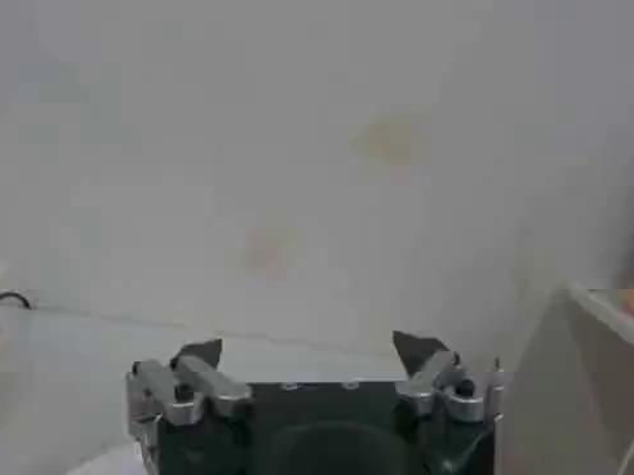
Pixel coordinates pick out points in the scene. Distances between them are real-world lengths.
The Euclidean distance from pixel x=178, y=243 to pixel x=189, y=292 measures 8 cm.
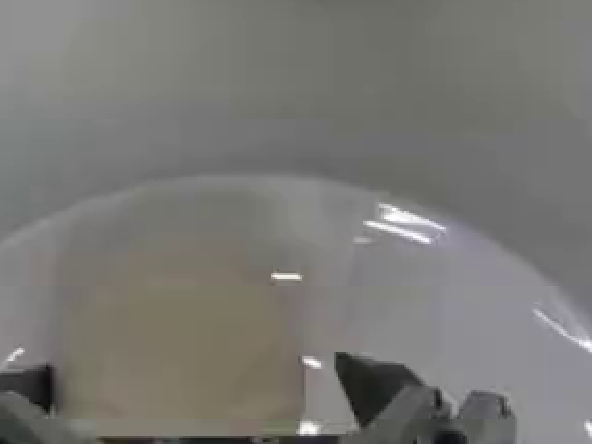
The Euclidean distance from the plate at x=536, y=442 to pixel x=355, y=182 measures 11 cm.
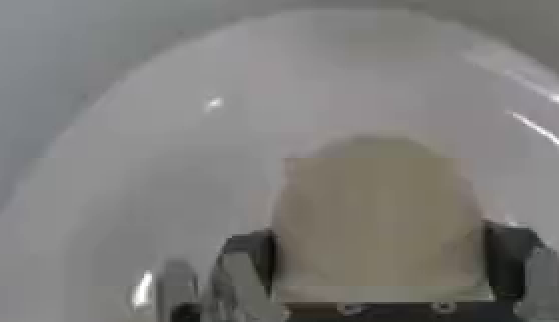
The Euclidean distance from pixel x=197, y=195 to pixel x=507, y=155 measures 13 cm.
